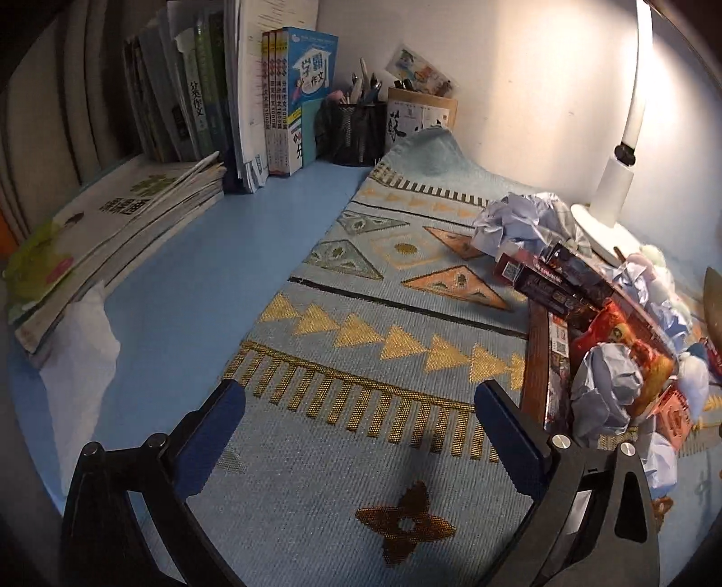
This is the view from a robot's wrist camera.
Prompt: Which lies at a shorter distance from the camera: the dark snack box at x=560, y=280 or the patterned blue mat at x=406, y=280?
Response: The dark snack box

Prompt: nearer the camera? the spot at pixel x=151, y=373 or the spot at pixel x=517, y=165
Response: The spot at pixel x=151, y=373

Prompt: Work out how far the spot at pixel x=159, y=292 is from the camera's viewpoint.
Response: Around 184 millimetres

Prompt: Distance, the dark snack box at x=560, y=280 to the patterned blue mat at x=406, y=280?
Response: Around 111 millimetres

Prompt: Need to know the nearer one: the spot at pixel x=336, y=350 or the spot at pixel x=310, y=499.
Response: The spot at pixel x=310, y=499

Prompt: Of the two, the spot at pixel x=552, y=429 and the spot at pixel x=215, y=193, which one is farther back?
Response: The spot at pixel x=215, y=193

